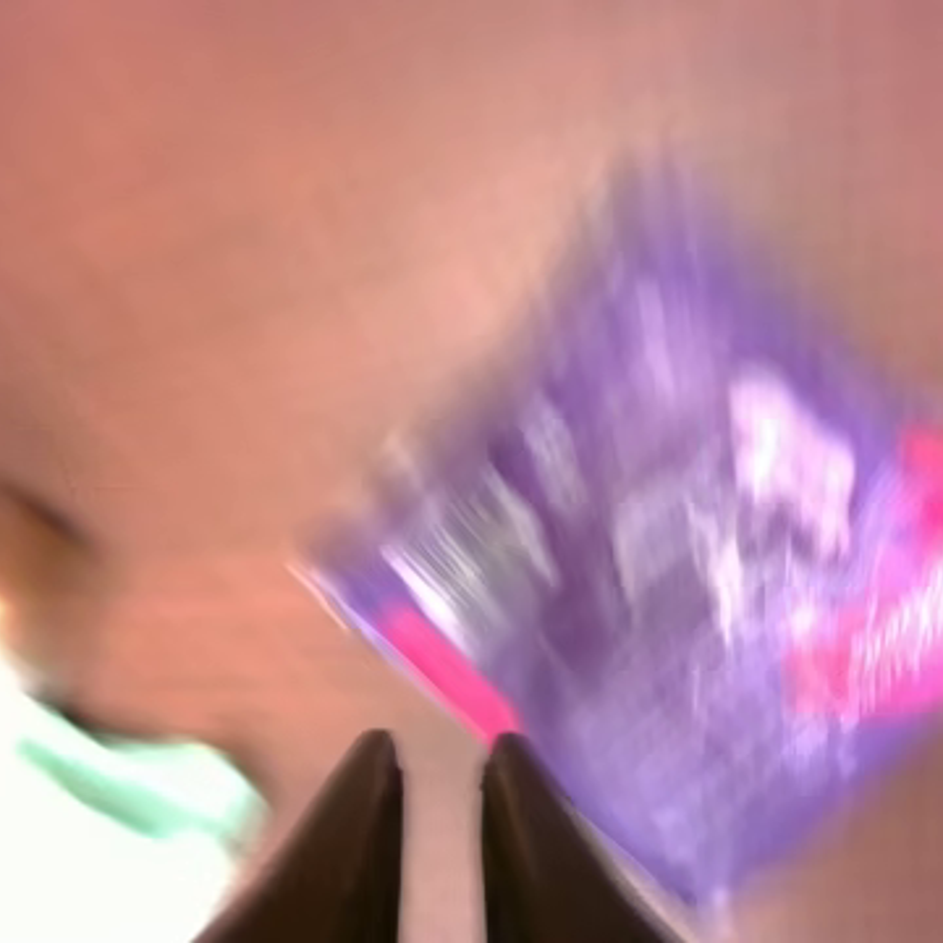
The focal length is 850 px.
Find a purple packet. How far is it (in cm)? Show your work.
Location: (645, 640)
Opposite edges: (502, 387), (919, 738)
Apparent span = sqrt((919 - 502)^2 + (738 - 387)^2) = 545 px
Physical span: about 14.9 cm
Distance from the camera = focal length * physical span / apparent span = 850 * 14.9 / 545 = 23.2 cm
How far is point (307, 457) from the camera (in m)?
0.25
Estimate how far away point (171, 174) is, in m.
0.25
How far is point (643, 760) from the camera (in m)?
0.23
